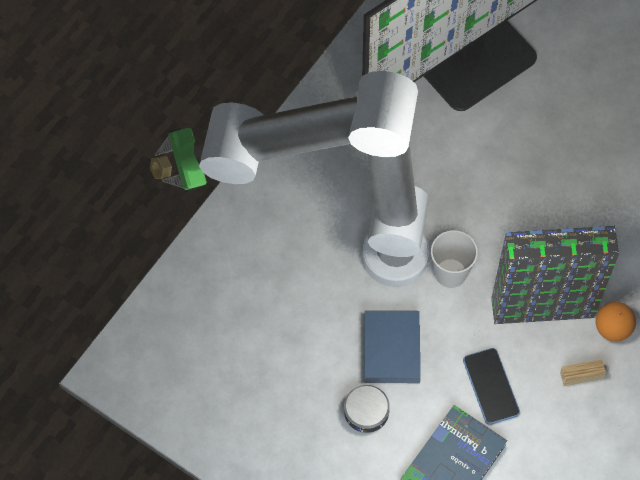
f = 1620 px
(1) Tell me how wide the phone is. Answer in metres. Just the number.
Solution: 0.07
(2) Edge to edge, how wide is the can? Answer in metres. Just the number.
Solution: 0.08
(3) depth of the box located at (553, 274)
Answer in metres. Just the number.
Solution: 2.89
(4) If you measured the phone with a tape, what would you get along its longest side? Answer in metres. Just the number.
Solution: 0.14
